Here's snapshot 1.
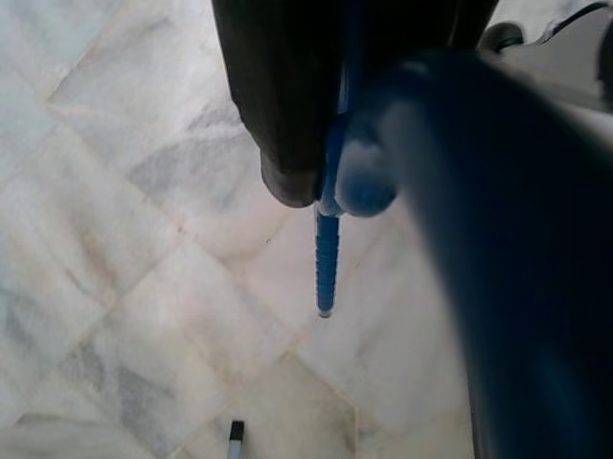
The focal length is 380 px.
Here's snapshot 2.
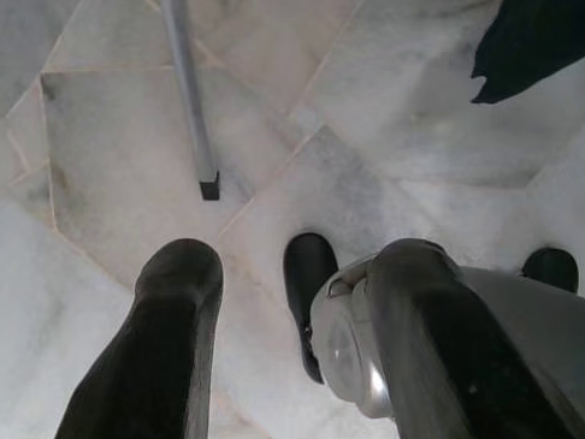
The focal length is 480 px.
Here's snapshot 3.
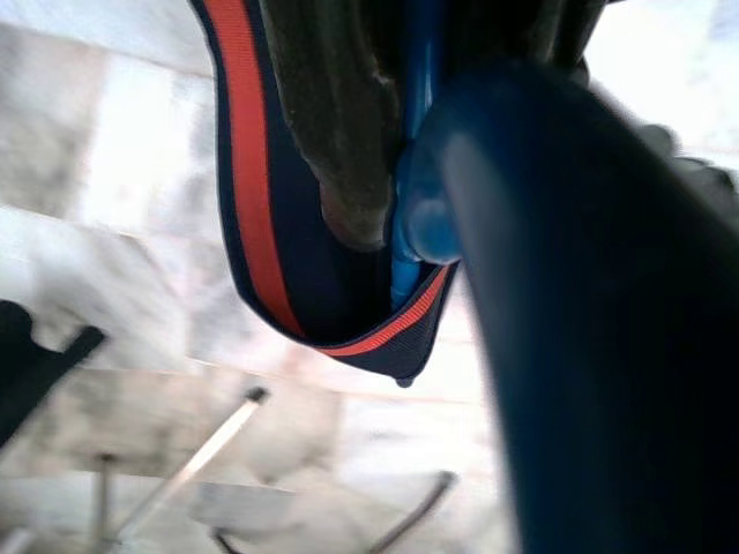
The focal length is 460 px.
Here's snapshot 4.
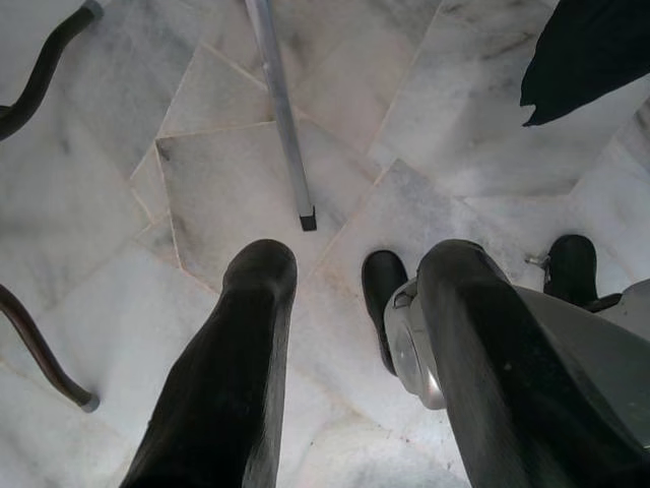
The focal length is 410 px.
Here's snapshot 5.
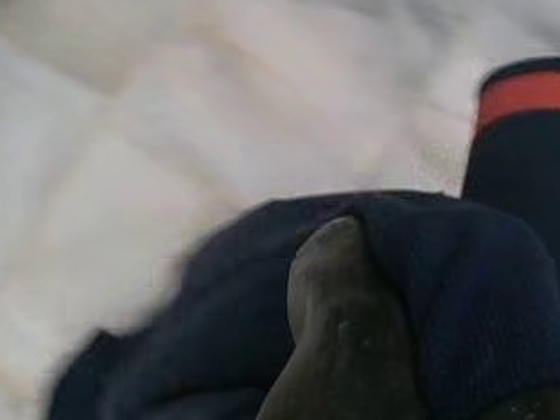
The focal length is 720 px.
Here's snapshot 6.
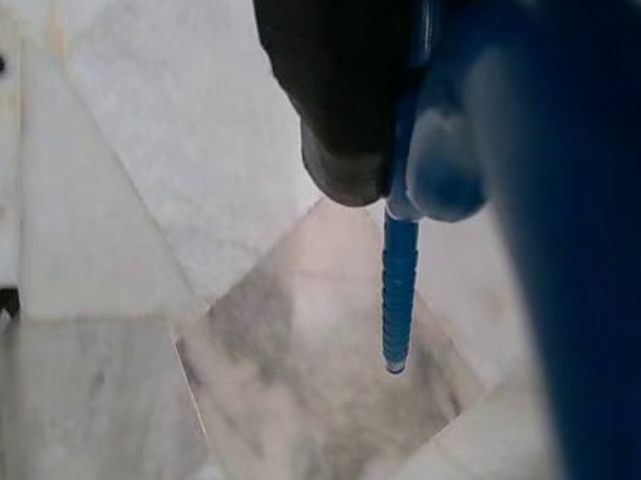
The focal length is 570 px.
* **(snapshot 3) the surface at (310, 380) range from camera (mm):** 929
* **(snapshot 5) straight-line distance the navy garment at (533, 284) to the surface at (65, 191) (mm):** 688
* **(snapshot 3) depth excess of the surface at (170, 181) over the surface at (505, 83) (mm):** 716
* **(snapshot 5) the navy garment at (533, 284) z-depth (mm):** 69
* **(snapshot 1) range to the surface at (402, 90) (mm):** 77
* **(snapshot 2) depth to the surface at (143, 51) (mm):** 607
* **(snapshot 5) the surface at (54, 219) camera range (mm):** 707
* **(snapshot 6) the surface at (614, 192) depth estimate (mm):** 69
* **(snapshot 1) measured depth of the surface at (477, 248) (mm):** 77
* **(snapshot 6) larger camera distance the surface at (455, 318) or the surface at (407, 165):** surface at (455, 318)
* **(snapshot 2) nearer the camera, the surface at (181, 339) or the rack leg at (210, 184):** surface at (181, 339)
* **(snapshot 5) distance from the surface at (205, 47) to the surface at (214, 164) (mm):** 138
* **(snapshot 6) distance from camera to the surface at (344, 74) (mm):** 73
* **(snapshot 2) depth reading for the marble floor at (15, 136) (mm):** 605
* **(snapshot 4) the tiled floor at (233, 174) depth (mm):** 618
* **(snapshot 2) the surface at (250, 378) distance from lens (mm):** 611
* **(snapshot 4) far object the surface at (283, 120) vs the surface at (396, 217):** surface at (396, 217)
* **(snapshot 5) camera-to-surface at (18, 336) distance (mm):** 668
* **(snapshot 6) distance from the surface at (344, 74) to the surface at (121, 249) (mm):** 679
